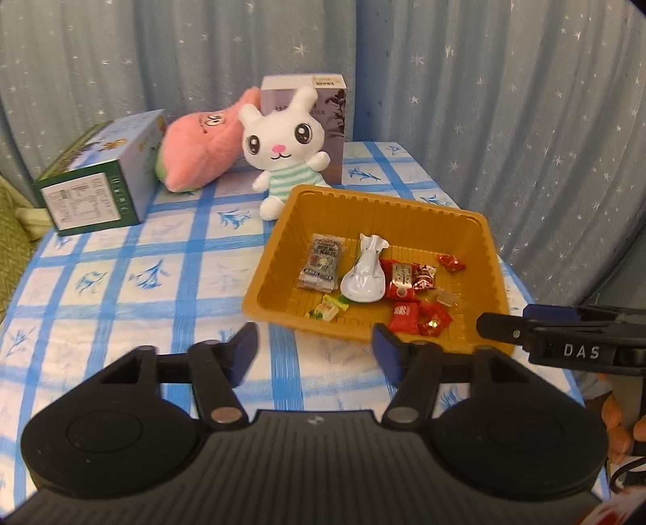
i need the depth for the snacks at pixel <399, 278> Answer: 341 mm
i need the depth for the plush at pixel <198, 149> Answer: 452 mm
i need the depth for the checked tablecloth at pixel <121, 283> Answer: 363 mm
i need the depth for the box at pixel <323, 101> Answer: 427 mm
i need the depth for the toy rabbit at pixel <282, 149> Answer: 401 mm
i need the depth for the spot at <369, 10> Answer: 499 mm
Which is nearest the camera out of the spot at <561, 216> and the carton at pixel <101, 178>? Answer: the carton at pixel <101, 178>
